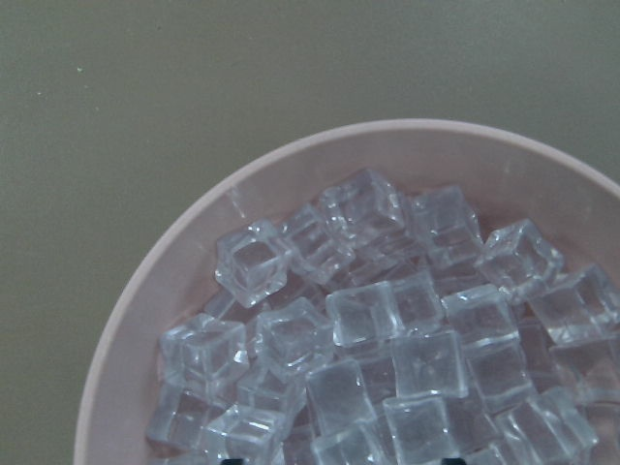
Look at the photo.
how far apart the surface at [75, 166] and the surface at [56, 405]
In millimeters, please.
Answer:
122
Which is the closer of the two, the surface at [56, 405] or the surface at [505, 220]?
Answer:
surface at [505, 220]
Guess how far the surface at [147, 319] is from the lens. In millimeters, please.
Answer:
144
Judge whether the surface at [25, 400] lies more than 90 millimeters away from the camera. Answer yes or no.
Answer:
Yes
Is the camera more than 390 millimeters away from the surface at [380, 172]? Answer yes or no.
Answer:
No
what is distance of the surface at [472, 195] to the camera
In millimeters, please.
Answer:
172
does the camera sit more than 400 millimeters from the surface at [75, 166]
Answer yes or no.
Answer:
No
